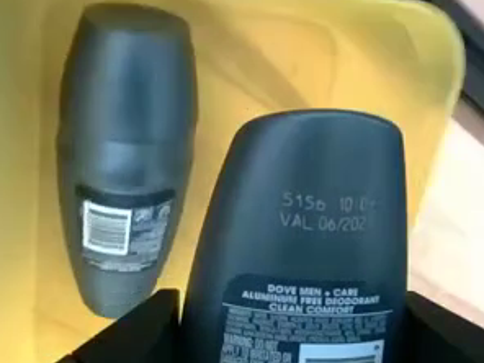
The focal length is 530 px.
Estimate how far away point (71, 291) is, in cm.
20.8
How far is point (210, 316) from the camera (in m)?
0.082
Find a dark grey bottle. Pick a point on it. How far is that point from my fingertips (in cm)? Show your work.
Where the fingertips would meet: pixel (287, 313), depth ≈ 10.9 cm
Dark grey bottle: pixel (295, 301), depth ≈ 7.7 cm
Forward = object depth − fingertip depth = 7.7 − 10.9 = -3.2 cm
Right of the fingertips ≈ -0.2 cm
Down from the fingertips ≈ -0.7 cm
Distance = √(forward² + right² + down²) = √((-3.2)² + (-0.2)² + (-0.7)²) = 3.3 cm
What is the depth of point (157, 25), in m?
0.141
